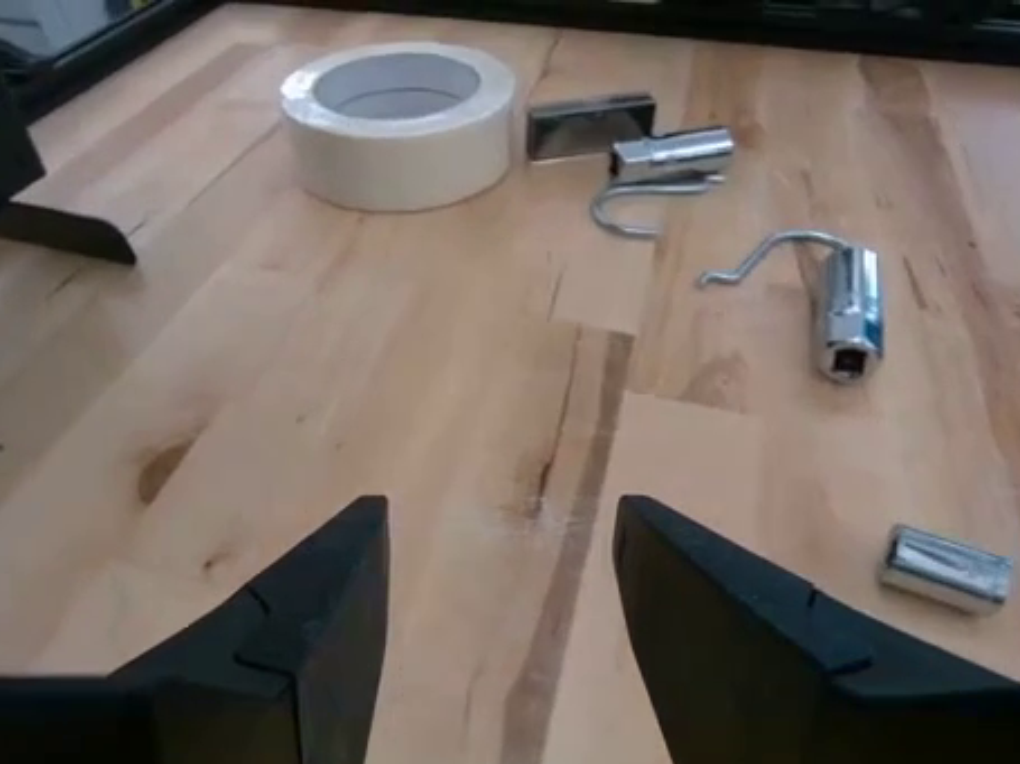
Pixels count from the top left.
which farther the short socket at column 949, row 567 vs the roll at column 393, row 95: The roll
